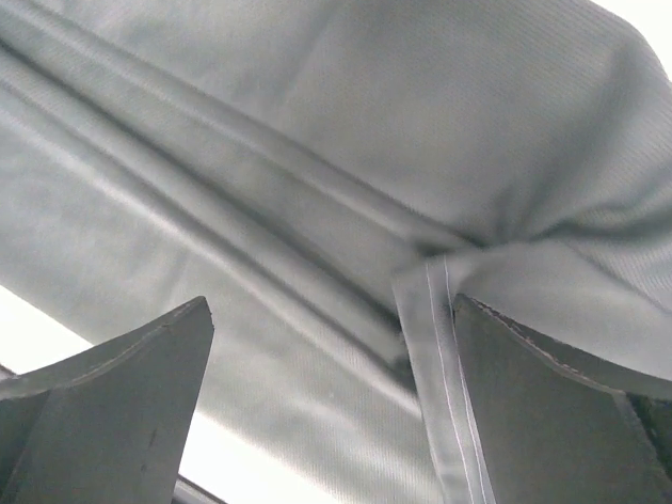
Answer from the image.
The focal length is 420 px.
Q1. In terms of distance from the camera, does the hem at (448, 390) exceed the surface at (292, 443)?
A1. No.

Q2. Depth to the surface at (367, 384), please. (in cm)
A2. I'd estimate 19.2cm.

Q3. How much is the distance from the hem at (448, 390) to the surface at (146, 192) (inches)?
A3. 5.9in or so.

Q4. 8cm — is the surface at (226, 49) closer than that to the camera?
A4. No.

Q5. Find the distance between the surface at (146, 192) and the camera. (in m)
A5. 0.176m or so.

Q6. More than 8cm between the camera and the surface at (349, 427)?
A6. Yes.

